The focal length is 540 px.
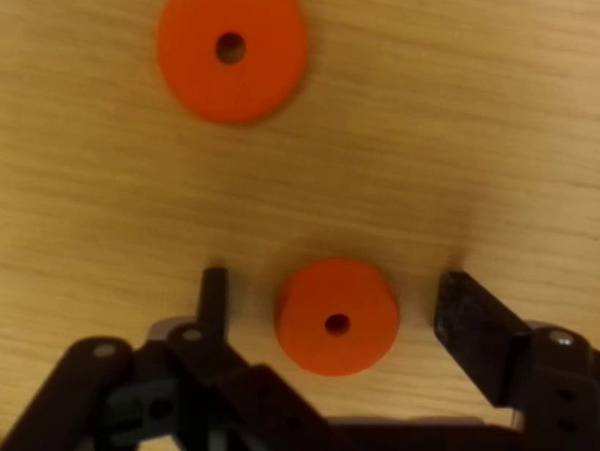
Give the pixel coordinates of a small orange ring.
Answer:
(337, 354)

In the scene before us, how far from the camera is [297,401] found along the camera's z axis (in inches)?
3.65

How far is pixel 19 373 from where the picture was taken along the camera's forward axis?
0.168 meters

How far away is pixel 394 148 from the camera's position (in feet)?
0.505

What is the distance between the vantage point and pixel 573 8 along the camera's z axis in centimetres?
14.5

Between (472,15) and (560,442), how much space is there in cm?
10.3

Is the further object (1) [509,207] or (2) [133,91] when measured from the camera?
(1) [509,207]

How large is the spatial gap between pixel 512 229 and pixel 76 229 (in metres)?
0.128

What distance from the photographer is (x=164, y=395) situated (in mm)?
112

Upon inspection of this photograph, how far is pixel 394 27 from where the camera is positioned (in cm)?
14.3

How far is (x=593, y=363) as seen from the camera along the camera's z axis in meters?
0.124

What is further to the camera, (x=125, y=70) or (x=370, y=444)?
(x=125, y=70)

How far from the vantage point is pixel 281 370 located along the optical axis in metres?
0.177

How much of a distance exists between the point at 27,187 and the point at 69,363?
0.066 meters

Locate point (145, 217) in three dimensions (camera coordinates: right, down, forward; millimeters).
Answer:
(-45, -2, 155)

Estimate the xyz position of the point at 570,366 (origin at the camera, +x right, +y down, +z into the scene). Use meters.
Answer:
(0.055, 0.029, 0.117)

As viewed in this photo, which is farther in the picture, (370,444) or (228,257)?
(228,257)

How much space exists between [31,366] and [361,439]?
4.86 inches
